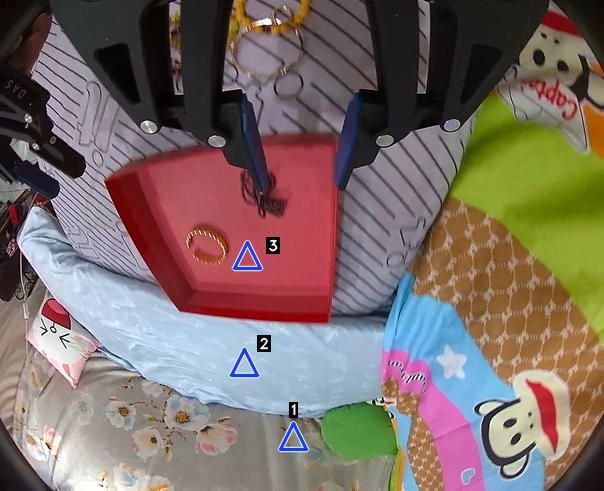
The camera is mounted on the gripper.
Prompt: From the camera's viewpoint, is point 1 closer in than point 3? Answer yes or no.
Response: no

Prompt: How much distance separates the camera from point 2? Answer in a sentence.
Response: That's 467 mm.

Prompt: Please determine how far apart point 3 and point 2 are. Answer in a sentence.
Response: My estimate is 307 mm.

